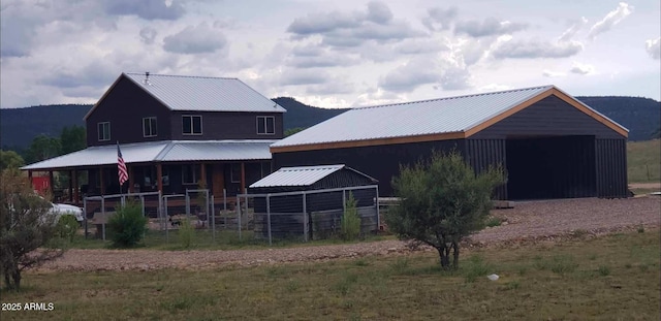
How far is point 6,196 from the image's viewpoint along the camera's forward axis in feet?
59.8

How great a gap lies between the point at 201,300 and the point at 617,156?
106 feet

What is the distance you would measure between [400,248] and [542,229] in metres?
5.31

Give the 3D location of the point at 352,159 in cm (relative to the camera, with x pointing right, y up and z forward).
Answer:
(101, 5, 4294)

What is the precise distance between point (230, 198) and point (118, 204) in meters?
16.6

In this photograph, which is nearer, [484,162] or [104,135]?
[484,162]

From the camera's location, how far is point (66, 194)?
60.7m

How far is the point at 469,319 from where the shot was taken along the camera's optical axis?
14.0 metres

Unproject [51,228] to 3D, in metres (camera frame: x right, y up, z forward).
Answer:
(-5.49, -1.34, 18.52)

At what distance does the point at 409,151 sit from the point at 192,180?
677 inches

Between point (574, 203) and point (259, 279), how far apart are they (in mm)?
23065

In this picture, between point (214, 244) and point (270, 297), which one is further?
point (214, 244)

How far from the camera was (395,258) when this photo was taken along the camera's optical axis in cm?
2181

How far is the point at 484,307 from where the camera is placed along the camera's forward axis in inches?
579

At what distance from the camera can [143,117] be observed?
55469 millimetres

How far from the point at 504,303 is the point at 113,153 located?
43482 millimetres

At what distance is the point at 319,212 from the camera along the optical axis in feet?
92.6

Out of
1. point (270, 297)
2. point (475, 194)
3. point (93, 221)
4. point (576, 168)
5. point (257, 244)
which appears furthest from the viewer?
point (576, 168)

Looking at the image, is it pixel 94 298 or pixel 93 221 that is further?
pixel 93 221

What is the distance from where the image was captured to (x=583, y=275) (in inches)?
680

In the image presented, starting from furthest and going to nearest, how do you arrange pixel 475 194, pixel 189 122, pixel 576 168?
pixel 189 122 > pixel 576 168 > pixel 475 194

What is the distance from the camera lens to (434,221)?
1895cm

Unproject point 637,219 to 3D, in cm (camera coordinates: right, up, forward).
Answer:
(956, -183, 2933)
